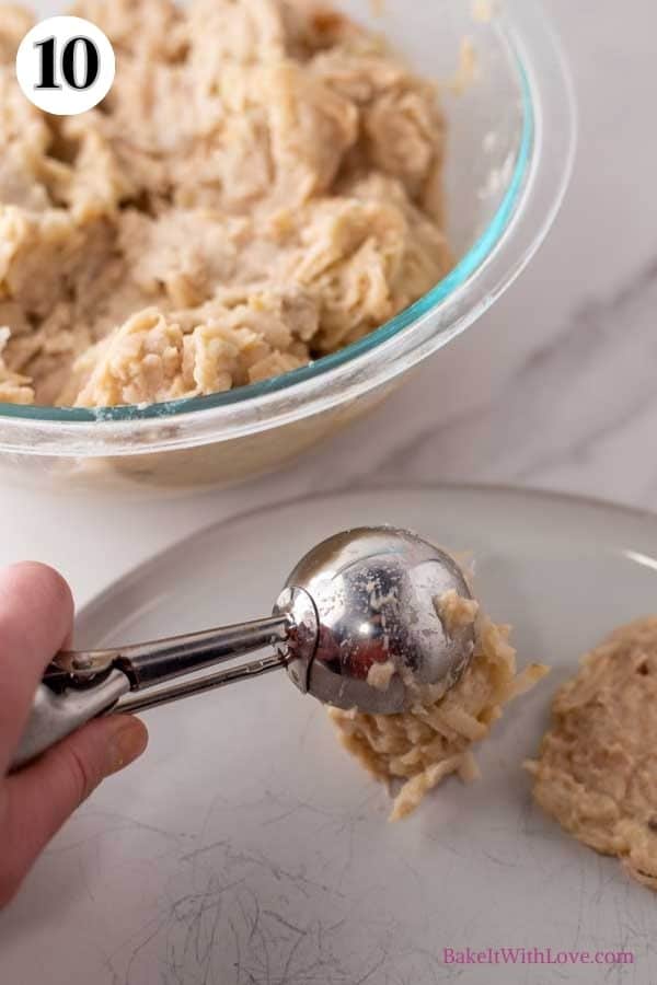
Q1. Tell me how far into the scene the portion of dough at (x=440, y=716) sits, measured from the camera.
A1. about 466 mm

